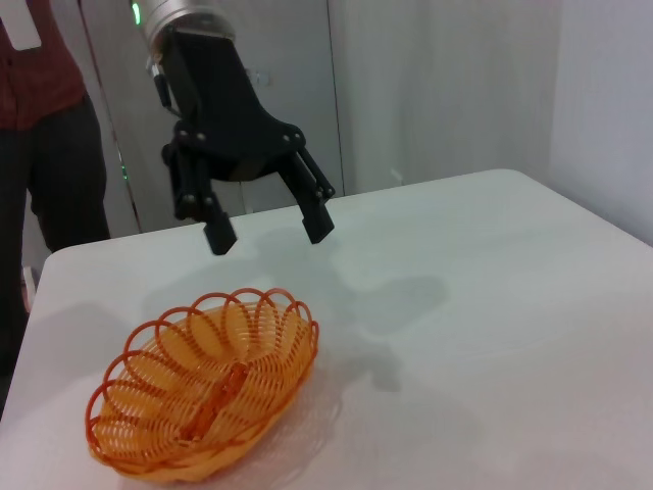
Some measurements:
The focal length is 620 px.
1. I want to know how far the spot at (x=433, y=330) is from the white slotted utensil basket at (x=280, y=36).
I can't tell, because I don't see any white slotted utensil basket.
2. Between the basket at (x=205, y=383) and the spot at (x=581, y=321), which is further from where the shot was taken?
Looks like the spot at (x=581, y=321).
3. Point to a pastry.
I can't answer that: there isn't a pastry in the photo.
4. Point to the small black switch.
I don't see any small black switch in this image.
